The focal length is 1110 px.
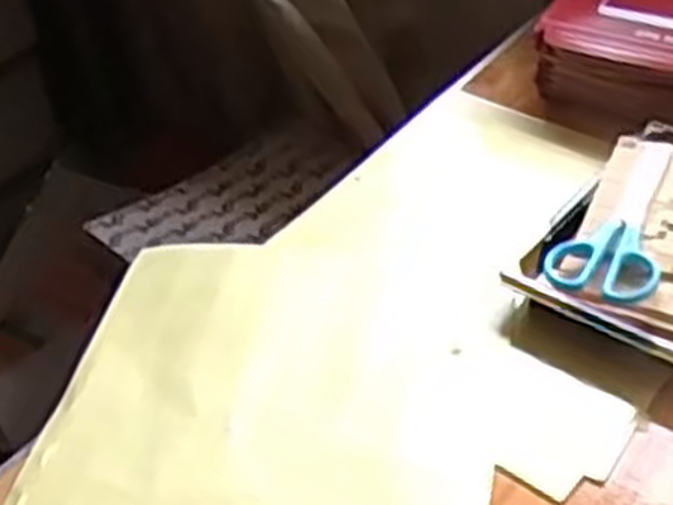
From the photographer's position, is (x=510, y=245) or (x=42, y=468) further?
(x=510, y=245)

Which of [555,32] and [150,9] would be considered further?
[150,9]

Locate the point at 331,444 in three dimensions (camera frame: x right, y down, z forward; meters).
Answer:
(-0.002, 0.086, 0.505)

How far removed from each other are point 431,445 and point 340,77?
61.0cm

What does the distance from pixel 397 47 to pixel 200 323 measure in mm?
613

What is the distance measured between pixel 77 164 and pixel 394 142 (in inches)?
27.23

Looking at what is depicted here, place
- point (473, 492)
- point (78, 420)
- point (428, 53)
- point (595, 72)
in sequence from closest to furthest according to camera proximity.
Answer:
point (473, 492) < point (78, 420) < point (595, 72) < point (428, 53)

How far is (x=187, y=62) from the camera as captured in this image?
1.26 m

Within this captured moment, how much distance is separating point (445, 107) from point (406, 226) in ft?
0.42

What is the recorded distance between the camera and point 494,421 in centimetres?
50.6

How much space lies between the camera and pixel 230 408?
53.5 centimetres

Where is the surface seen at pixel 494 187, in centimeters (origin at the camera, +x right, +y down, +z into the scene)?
(9.1, -3.7, 63.2)

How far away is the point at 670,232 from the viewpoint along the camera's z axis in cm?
55.1

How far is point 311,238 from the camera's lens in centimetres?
61.1

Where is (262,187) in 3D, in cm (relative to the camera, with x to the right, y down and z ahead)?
(-7.0, -6.3, 107.8)

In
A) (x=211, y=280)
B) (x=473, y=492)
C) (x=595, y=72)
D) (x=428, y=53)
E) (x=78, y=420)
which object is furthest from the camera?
(x=428, y=53)

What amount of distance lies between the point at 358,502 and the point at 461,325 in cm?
11.1

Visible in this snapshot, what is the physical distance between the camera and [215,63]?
4.174ft

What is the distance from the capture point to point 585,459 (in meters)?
0.49

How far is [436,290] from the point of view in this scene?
564 mm

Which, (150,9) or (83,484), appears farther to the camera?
(150,9)

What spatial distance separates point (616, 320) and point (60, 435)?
26.8cm

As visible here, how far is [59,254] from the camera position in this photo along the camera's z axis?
1263 mm
